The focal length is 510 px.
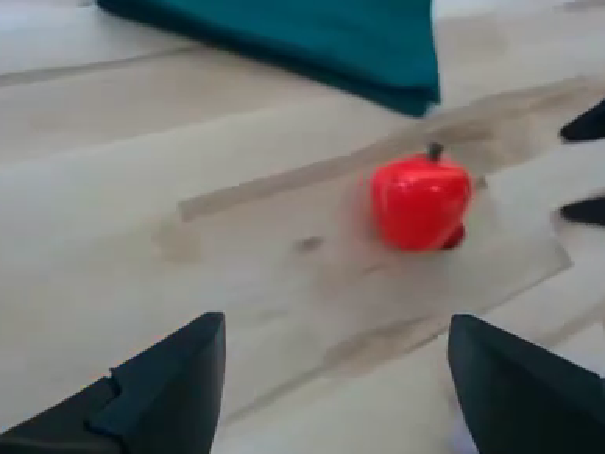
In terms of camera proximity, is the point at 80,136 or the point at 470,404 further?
the point at 80,136

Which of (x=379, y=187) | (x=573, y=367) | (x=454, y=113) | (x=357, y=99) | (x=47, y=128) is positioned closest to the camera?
(x=573, y=367)

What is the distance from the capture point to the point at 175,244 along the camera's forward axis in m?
0.28

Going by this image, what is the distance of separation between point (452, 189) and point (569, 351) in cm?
16.4

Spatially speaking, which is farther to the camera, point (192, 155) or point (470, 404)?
point (192, 155)

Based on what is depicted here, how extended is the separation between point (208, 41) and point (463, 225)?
210 millimetres

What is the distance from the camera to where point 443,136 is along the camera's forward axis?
0.37 meters

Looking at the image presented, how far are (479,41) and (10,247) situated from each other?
375mm

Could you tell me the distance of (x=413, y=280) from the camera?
1.069ft

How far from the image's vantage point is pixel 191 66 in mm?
312

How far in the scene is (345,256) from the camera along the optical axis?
0.31 metres

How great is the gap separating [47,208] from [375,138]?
20.9 centimetres

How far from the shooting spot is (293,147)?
32.2 cm

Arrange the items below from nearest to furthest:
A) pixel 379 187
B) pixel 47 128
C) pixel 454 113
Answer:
pixel 47 128
pixel 379 187
pixel 454 113

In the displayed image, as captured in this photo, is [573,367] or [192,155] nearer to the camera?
[573,367]

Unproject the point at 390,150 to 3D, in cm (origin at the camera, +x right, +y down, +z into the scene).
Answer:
(6.0, -5.2, 35.1)

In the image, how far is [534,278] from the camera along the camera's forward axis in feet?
1.20

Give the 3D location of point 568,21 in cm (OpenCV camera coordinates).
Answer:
(24.6, -19.0, 47.5)

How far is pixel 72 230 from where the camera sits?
258mm

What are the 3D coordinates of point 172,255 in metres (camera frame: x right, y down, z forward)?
(-0.071, 0.015, 0.273)

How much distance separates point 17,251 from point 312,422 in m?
0.18

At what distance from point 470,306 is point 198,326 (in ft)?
0.90

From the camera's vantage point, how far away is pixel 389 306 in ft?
1.03
